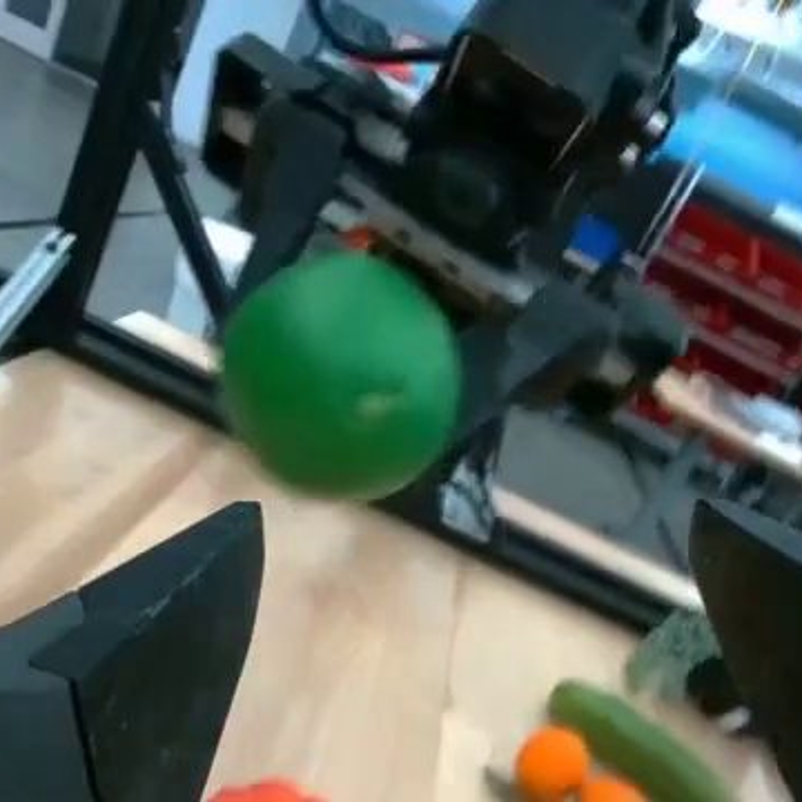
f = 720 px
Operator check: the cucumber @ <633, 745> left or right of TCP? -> Right, I think.
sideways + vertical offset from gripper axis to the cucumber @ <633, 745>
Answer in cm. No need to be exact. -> Move the gripper 14 cm to the right and 32 cm down.
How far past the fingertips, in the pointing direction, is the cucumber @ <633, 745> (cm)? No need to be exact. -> 27 cm ahead.
